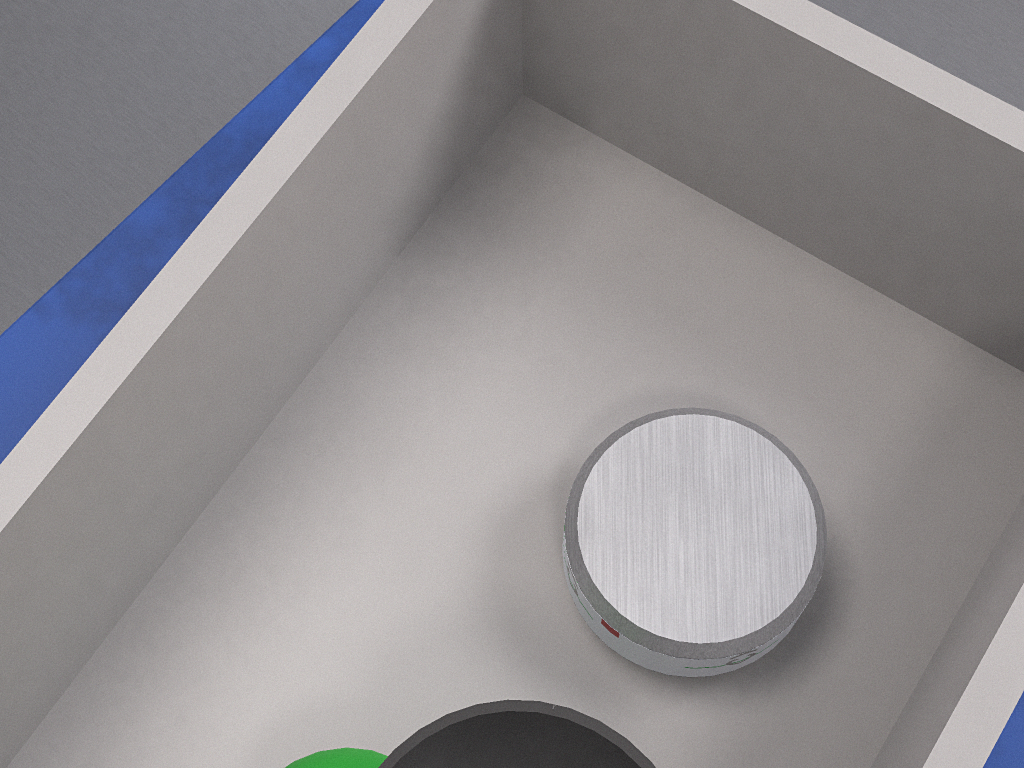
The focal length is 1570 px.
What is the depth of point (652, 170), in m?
0.597
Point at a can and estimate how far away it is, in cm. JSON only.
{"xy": [693, 541], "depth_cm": 50.4}
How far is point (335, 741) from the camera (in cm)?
51.5
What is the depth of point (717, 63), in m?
0.518
